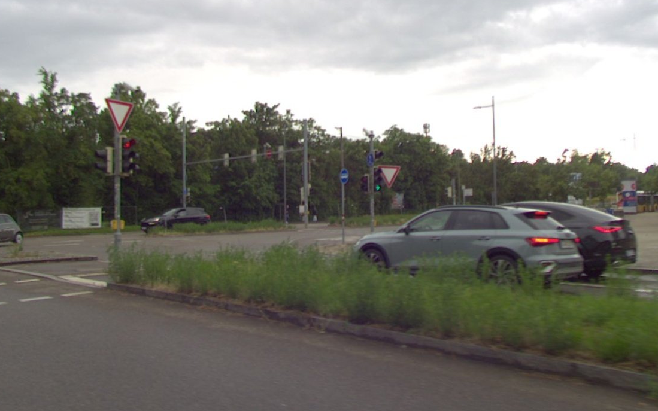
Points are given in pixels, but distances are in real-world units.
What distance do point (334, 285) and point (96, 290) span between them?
5.12 metres

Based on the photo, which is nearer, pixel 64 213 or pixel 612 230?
pixel 612 230

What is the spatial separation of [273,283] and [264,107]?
6479 cm

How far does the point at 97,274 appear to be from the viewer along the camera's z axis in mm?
13500

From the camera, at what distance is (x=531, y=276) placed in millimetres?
9189

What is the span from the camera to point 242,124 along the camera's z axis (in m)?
71.9

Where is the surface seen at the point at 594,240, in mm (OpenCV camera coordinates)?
(5198, 654, 11799)

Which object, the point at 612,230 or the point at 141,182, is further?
the point at 141,182

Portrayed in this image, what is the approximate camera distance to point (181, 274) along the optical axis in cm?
1017

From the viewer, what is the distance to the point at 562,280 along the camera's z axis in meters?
7.95

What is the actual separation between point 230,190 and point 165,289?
178 feet

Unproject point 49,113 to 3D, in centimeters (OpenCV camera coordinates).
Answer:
(-2349, -755, 4969)

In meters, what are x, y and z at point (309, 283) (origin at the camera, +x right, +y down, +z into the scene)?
(-0.25, 0.97, 7.66)

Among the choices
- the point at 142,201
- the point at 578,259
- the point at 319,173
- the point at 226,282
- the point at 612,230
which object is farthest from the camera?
the point at 319,173

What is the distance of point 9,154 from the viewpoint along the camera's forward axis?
46.9 m

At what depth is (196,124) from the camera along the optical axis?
5980 cm

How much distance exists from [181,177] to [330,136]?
21.3 m

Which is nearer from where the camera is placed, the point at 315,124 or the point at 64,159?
the point at 64,159

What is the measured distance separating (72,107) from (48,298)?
144 ft

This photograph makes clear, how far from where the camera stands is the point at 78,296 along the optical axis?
10207 millimetres

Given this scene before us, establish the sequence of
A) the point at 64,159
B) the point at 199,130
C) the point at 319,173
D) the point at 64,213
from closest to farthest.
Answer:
the point at 64,159
the point at 64,213
the point at 199,130
the point at 319,173

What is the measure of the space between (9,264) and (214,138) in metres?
48.3

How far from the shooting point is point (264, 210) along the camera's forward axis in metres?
67.6
